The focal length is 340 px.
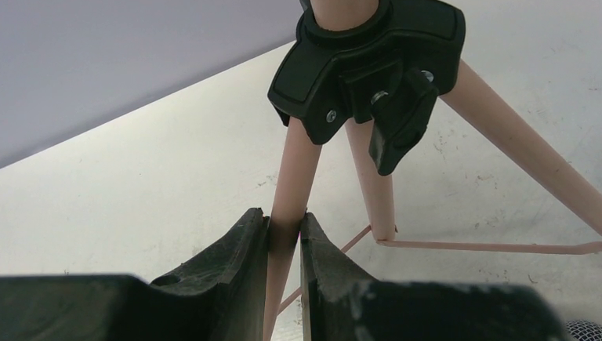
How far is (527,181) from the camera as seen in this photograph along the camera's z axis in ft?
1.030

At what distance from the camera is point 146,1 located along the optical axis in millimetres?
397

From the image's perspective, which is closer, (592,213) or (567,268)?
(592,213)

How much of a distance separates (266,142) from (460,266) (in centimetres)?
24.9

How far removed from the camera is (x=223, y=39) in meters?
0.466

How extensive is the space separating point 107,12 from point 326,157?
30.8 cm

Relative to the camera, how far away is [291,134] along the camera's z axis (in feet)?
0.367

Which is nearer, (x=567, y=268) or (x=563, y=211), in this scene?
(x=567, y=268)

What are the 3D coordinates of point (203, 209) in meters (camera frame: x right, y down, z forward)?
(-0.115, 0.046, 0.395)

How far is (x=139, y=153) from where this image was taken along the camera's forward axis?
0.466 m

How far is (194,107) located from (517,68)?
1.311 ft

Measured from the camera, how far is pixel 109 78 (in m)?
0.466

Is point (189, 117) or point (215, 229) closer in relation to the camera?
point (215, 229)

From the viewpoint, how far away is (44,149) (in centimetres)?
53.2

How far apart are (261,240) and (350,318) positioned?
0.080 meters

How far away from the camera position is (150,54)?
1.489ft

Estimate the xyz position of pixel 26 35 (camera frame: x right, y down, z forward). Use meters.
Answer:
(-0.321, -0.158, 0.390)
